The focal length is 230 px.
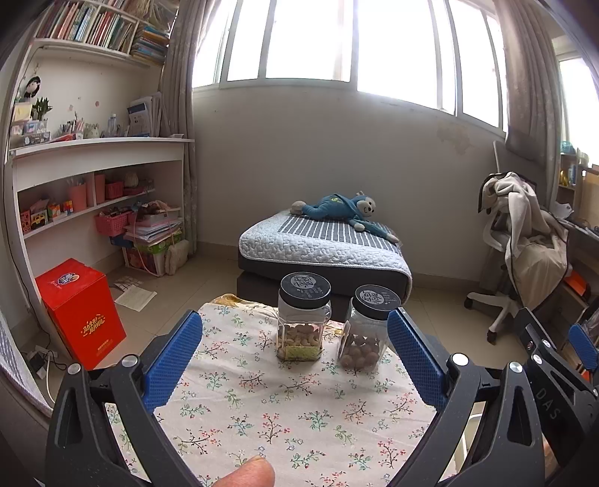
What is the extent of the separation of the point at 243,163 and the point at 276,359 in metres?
1.079

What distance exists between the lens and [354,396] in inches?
13.99

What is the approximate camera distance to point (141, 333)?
730mm

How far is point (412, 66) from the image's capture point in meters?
0.892

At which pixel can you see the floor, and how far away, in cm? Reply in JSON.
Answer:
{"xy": [168, 303], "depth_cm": 94.4}

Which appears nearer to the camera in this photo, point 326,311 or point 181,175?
point 326,311

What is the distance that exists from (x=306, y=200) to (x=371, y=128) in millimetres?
532

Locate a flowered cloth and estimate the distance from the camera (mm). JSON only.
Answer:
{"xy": [285, 416], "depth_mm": 311}

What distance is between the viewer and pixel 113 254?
1106mm

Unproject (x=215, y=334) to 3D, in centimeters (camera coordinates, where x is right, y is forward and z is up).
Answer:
(-17.9, 47.5, -19.5)

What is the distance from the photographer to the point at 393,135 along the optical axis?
103.4 centimetres

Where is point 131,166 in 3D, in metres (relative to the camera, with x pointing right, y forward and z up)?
(-0.953, 1.043, 0.479)

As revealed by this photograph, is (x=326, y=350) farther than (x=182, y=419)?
Yes

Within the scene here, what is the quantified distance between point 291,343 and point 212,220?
1131 millimetres

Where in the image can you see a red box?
[82,311]

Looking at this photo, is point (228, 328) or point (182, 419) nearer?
point (182, 419)

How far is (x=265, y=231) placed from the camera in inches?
31.23

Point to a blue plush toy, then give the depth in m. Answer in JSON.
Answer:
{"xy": [337, 210], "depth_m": 0.954}

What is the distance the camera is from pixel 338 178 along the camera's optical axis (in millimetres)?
1168

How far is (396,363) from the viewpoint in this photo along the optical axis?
0.441 meters

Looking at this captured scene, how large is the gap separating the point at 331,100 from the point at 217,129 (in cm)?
66.2
